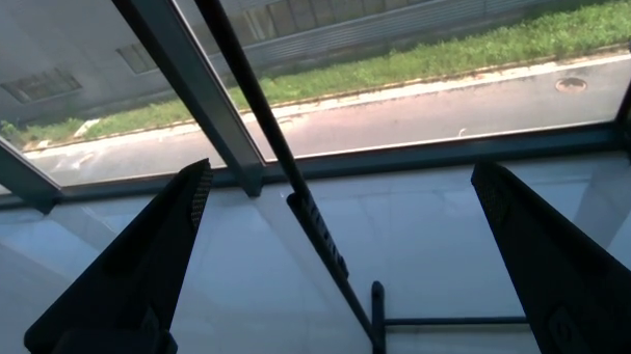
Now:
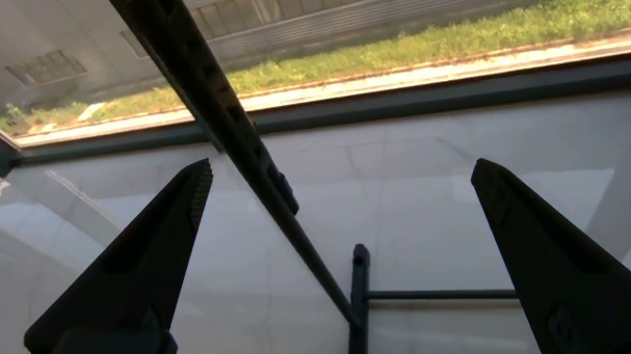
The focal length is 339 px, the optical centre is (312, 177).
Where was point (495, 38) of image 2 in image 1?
[482, 56]
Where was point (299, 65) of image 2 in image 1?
[294, 82]
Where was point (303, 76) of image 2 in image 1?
[298, 92]
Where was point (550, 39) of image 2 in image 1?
[533, 57]
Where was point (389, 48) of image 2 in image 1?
[381, 65]
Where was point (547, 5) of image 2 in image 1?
[529, 24]
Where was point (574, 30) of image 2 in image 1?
[555, 48]
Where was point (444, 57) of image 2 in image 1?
[434, 74]
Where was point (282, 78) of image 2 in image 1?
[277, 94]
